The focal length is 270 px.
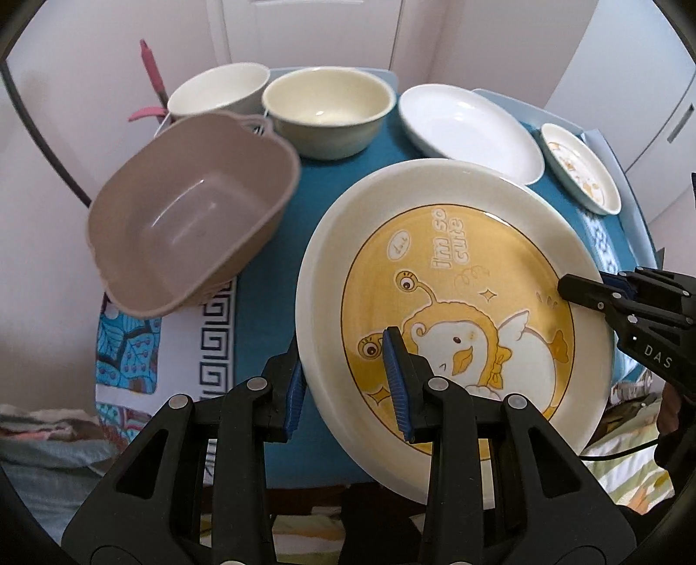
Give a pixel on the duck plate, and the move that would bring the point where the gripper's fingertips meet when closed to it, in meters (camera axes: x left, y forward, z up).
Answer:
(457, 278), offset (-0.073, 0.039, 0.031)

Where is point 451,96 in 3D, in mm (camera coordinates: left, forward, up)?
(-147, 301, 252)

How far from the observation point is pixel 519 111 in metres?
0.321

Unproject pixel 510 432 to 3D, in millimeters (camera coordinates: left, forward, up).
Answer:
(-45, 54, -44)

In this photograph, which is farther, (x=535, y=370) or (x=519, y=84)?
(x=519, y=84)

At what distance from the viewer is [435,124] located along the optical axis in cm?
29.4

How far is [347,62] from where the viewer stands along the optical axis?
0.946 meters

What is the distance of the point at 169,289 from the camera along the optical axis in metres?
0.186

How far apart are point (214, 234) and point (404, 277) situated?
0.542 feet

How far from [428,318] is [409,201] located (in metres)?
0.074

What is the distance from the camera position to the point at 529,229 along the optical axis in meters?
0.167

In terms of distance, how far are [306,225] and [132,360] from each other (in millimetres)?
204

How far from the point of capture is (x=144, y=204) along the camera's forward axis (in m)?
0.182

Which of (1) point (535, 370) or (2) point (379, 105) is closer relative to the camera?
(1) point (535, 370)

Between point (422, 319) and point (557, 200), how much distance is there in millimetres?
313

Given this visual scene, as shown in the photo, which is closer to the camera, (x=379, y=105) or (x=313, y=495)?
(x=313, y=495)

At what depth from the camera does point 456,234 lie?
0.565ft

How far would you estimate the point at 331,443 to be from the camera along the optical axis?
6.45 inches
